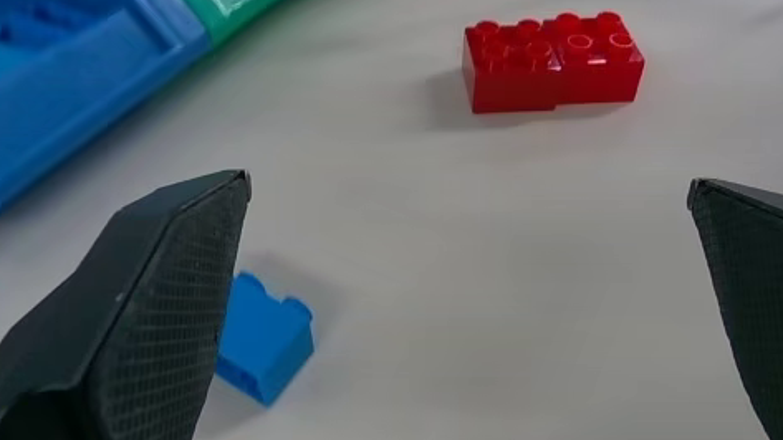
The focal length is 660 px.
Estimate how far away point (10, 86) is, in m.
0.184
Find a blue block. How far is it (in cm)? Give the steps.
Pixel: (265, 343)
Edges: (235, 386), (282, 299)
Size in pixels = sqrt((282 - 235)**2 + (386 - 299)**2) = 99 px
Actual size ~ 2.4 cm
Distance from the camera = focal length * actual size / size in pixels = 660 * 2.4 / 99 = 16.0 cm
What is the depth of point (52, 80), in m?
0.193
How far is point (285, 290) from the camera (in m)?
0.187
